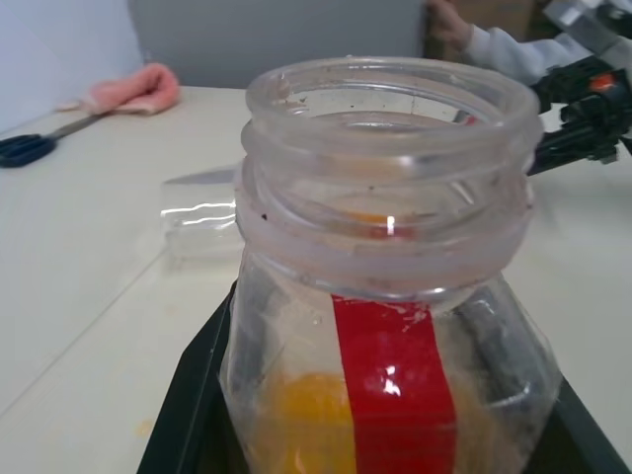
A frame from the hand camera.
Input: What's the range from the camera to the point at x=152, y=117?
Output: 22.9 in.
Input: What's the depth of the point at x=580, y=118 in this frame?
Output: 9.5 in.
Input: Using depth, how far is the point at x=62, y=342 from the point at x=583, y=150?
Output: 13.8 in.
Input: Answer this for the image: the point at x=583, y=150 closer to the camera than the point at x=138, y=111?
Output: Yes.
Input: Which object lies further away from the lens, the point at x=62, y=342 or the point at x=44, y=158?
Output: The point at x=44, y=158.
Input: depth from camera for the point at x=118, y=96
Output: 23.0 in.
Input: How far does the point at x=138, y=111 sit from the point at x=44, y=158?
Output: 6.4 in.
